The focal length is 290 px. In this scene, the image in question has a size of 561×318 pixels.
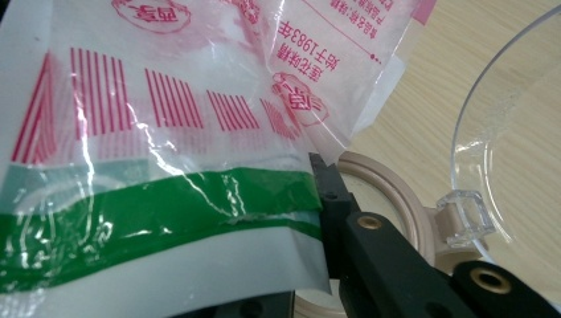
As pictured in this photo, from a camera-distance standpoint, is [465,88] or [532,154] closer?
[532,154]

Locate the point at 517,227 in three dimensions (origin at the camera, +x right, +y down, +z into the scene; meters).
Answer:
(0.172, 0.049, 0.206)

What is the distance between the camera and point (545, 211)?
211 mm

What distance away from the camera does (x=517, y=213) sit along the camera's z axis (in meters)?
0.211

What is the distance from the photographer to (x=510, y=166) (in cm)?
23.3

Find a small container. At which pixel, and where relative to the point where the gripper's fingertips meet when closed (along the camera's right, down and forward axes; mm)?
(390, 192), offset (33, 6, -3)

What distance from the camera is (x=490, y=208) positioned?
0.214m

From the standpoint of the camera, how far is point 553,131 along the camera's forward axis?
0.817ft

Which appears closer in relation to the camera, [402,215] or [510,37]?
[402,215]

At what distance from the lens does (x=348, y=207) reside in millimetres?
80

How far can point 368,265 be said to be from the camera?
0.059 meters

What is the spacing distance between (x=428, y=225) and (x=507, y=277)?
0.041m

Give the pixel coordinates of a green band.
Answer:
(159, 212)

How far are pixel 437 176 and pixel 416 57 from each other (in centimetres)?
14.7

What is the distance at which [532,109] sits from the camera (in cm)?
26.4

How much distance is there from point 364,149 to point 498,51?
205mm

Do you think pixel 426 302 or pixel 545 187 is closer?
pixel 426 302

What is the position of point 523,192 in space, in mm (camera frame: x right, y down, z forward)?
(187, 26, 220)
